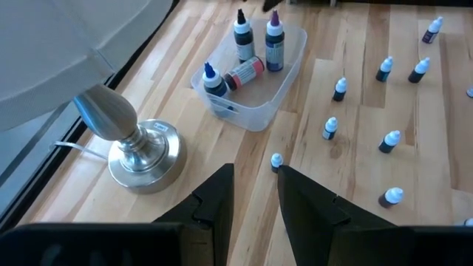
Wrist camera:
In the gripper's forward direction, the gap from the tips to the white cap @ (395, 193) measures 0.167m.
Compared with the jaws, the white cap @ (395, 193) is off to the right.
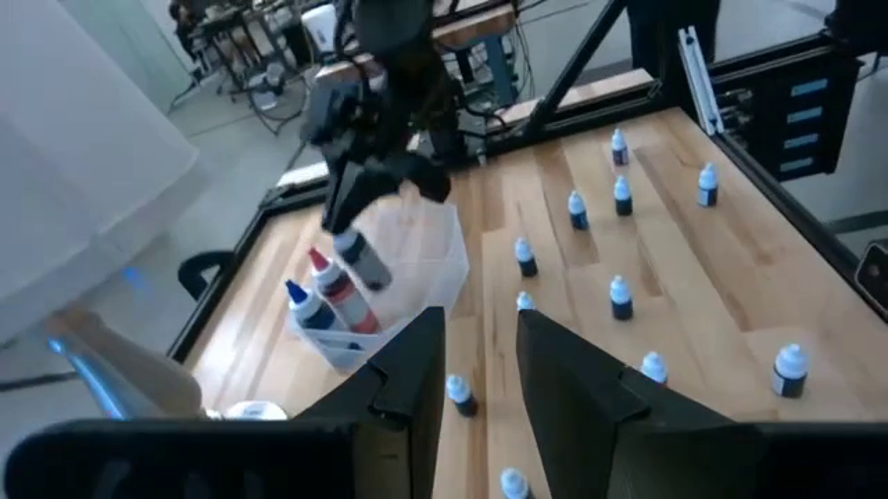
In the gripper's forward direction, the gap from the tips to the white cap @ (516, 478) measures 0.143m.
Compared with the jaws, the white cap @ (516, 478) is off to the right.
